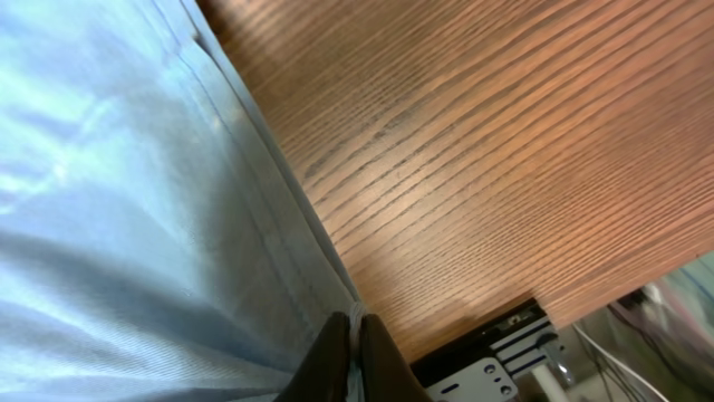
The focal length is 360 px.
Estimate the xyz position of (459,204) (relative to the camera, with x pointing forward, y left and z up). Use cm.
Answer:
(23.5, -6.8, -0.4)

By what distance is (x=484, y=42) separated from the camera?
0.185m

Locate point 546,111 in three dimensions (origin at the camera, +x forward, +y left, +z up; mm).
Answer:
(210, -113, 52)

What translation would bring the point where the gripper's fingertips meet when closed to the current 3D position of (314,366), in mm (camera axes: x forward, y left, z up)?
(-31, 7, 5)

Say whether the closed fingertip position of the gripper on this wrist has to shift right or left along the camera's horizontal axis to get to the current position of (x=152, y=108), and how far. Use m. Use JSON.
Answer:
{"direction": "left", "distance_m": 0.103}

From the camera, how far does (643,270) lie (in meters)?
0.297

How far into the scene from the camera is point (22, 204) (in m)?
0.202

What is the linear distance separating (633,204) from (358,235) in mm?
201

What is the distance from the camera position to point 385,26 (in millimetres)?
174

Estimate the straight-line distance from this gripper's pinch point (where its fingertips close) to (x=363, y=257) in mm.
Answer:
150

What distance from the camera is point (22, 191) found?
198mm

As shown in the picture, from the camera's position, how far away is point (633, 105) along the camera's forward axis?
0.217 meters

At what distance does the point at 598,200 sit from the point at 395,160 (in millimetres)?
154

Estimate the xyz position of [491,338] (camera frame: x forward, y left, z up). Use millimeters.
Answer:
(290, -111, -112)

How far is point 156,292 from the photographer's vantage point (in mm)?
237

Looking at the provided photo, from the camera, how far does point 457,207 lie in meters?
0.236

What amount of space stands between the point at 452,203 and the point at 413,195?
0.028 m

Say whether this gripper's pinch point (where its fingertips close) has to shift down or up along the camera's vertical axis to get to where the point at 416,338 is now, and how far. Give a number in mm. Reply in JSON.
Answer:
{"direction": "down", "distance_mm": 79}

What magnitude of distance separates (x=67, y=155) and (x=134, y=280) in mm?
86

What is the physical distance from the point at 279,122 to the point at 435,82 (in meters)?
0.085

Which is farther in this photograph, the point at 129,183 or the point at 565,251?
the point at 565,251

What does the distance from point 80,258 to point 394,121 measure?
8.17 inches

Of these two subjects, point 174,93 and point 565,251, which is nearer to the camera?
point 174,93

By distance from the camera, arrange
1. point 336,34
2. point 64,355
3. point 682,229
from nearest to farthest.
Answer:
point 336,34, point 64,355, point 682,229

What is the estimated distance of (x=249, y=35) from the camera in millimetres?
168

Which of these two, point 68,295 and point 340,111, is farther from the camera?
point 68,295

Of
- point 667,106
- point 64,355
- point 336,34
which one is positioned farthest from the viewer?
point 64,355
